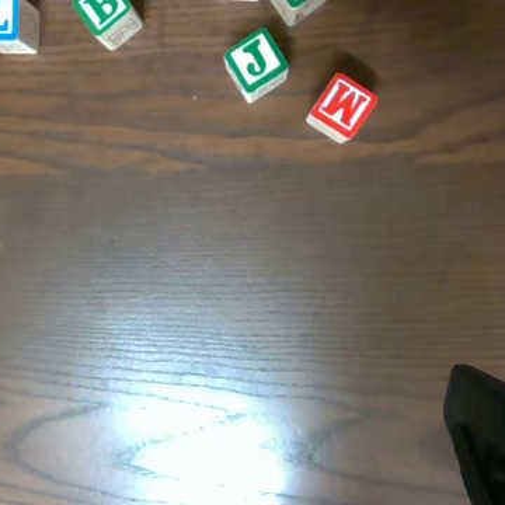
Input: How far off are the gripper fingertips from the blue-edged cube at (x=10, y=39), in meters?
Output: 0.291 meters
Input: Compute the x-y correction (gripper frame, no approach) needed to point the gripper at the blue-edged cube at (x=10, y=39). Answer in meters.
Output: left by 0.124 meters / up by 0.073 meters
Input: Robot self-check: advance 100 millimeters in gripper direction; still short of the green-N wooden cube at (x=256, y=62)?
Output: yes
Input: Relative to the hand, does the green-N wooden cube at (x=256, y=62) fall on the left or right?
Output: right
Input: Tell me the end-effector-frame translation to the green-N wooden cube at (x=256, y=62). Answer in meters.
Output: right by 0.034 meters / up by 0.060 meters / forward by 0.228 meters
